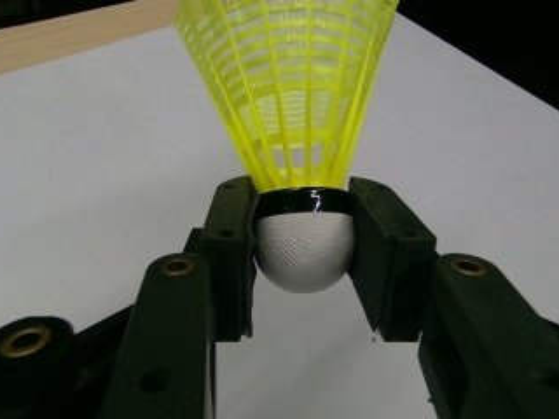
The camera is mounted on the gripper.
the spot at (105, 276) distance to camera (mm) = 170
extra depth of the spot at (435, 102) over the spot at (427, 306) (mm) = 222
white rounded cork in frame = YES
